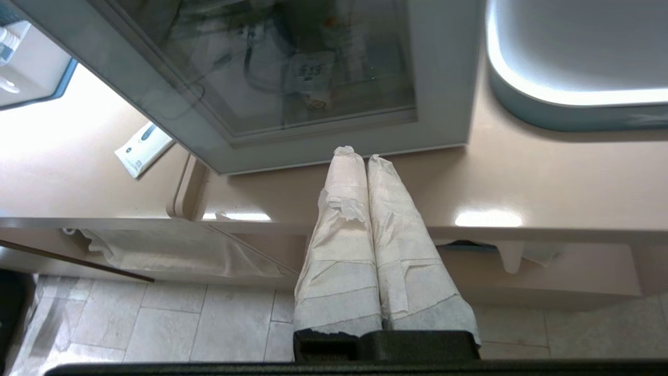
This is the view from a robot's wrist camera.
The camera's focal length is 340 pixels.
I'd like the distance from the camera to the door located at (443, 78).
Approx. 353 mm.
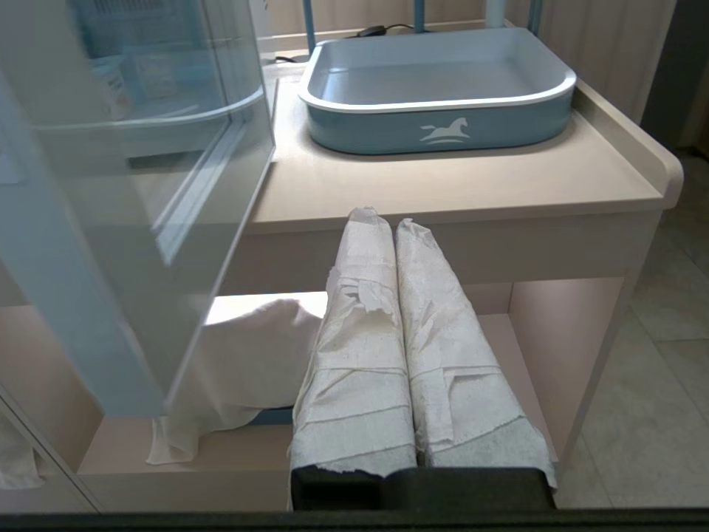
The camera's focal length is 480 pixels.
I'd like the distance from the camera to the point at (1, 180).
Approx. 180 mm.
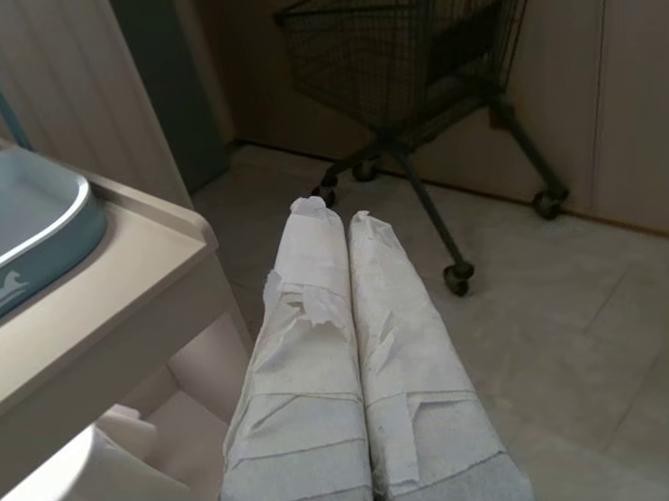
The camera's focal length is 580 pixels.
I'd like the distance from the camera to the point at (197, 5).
Approx. 2517 mm.
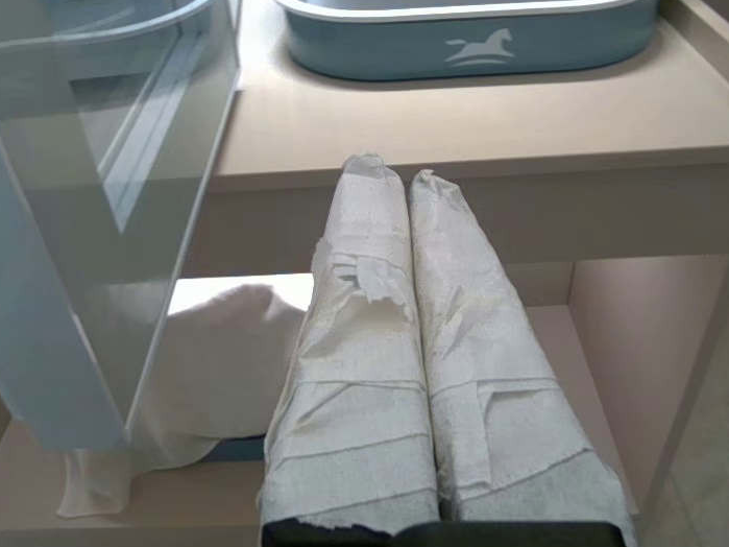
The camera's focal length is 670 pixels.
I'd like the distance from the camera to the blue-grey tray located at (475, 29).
Approx. 539 mm.
